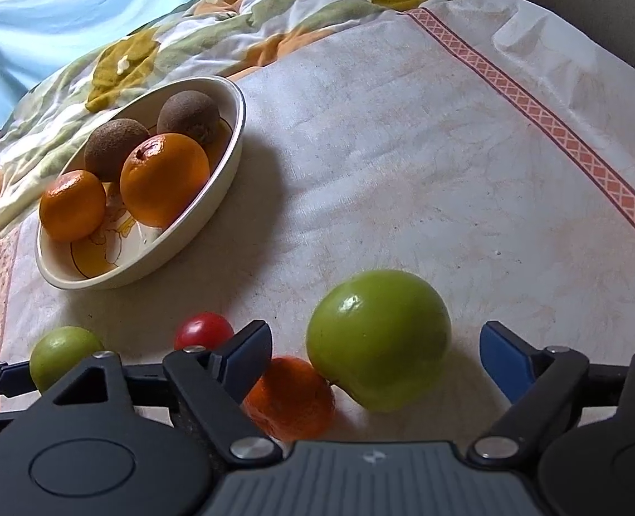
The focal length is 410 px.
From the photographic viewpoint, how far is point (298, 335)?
0.20 meters

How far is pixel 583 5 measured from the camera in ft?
1.99

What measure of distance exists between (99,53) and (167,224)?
1.01m

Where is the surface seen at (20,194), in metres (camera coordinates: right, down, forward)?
(-0.698, -0.130, 0.777)

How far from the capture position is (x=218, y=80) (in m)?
0.30

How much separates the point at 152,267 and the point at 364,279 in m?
0.16

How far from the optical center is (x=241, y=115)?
0.844 feet

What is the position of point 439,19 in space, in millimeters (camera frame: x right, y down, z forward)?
(99, -204, 301)

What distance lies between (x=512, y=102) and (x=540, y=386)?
0.22 m

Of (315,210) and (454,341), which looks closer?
(454,341)

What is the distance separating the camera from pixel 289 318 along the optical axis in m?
0.21

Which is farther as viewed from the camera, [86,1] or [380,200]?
[86,1]

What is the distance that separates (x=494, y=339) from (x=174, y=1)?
158.3 centimetres

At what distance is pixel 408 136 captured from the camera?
248 millimetres

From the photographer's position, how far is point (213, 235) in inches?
10.20

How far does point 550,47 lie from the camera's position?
0.22 m

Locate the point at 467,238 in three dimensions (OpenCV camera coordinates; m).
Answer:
(0.075, -0.009, 0.199)

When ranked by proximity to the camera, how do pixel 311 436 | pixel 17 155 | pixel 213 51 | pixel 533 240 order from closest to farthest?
pixel 311 436 < pixel 533 240 < pixel 213 51 < pixel 17 155

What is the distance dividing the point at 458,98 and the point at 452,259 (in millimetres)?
125

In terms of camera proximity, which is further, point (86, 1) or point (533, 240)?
point (86, 1)

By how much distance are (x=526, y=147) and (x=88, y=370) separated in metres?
0.24

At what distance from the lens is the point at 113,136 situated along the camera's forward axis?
294 mm

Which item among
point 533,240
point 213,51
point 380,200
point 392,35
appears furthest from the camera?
point 213,51
